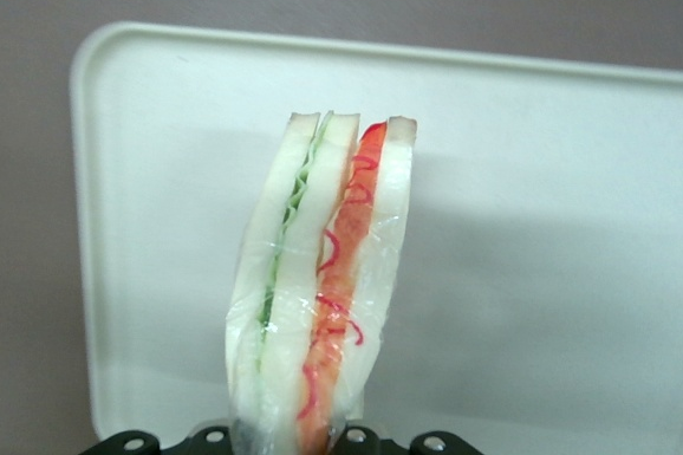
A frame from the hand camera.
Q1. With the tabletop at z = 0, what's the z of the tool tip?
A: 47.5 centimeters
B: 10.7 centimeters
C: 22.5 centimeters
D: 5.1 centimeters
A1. B

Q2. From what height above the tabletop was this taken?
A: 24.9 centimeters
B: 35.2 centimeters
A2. A

